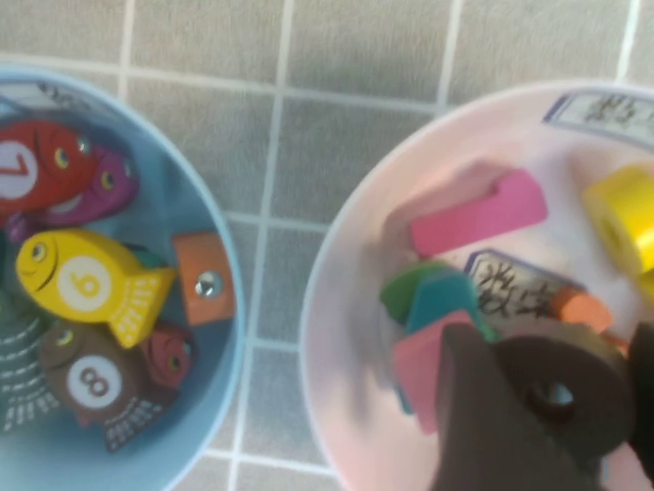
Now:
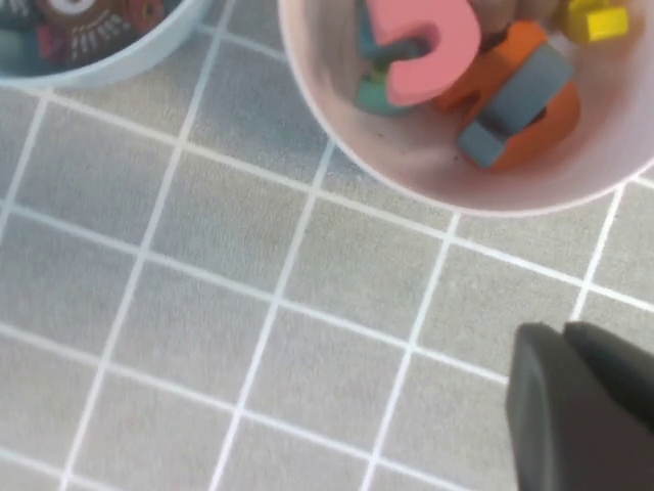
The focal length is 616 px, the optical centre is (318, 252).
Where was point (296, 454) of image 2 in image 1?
out of view
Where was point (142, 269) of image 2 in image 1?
out of view
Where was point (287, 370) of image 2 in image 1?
out of view
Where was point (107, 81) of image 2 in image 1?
[153, 448]
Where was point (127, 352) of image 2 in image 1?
out of view
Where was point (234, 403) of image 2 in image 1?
out of view
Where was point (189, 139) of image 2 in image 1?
[243, 450]
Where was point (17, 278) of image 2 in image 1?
out of view
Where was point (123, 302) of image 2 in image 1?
out of view
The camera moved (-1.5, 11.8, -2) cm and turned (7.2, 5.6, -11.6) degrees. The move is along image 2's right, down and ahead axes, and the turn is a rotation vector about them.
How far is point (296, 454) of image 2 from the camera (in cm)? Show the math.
Match in image 1: out of view, so can't triangulate
Depth by eye ~ 20.7 cm
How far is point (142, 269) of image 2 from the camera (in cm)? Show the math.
Match in image 1: out of view, so can't triangulate
Depth by eye ~ 20.8 cm
